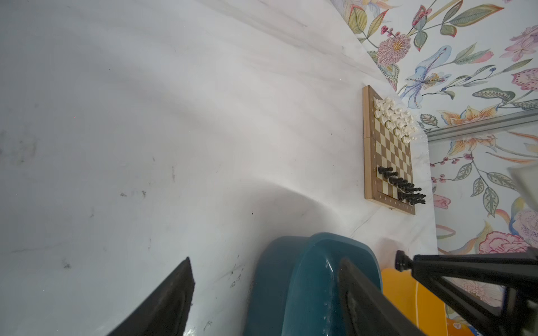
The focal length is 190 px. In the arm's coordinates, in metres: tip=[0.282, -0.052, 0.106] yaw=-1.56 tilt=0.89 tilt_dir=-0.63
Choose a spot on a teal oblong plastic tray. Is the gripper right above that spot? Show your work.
Teal oblong plastic tray: at (290, 261)
Where the gripper would land: (199, 242)
Gap right in the picture ~ 0.057 m
Gap up in the picture ~ -0.012 m
Picture right, in the arm's axes = (cos(yaw), sin(yaw)) = (cos(-1.56), sin(-1.56)) = (0.011, -1.000)
Picture up, in the arm's axes = (-sin(yaw), cos(yaw)) = (1.000, 0.011)
Move = gap right * picture right + gap up * picture up = 0.057 * (0.011, -1.000) + (-0.012) * (1.000, 0.011) = (-0.011, -0.057) m
New position = tip + move = (0.282, -0.052) + (-0.011, -0.057) = (0.271, -0.109) m
Length of the move = sqrt((-0.011)**2 + (-0.057)**2) = 0.058 m
Lined up (within 0.02 m)? 0.058 >= 0.02, so no
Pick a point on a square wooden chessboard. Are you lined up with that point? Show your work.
Square wooden chessboard: at (387, 152)
Where the gripper would land: (199, 242)
Gap right in the picture ~ 0.413 m
Gap up in the picture ~ 0.142 m
Picture right, in the arm's axes = (cos(yaw), sin(yaw)) = (cos(-1.56), sin(-1.56)) = (0.011, -1.000)
Picture up, in the arm's axes = (-sin(yaw), cos(yaw)) = (1.000, 0.011)
Move = gap right * picture right + gap up * picture up = 0.413 * (0.011, -1.000) + 0.142 * (1.000, 0.011) = (0.147, -0.411) m
New position = tip + move = (0.282, -0.052) + (0.147, -0.411) = (0.429, -0.463) m
Length of the move = sqrt(0.147**2 + (-0.411)**2) = 0.436 m
Lined up (within 0.02 m)? 0.436 >= 0.02, so no
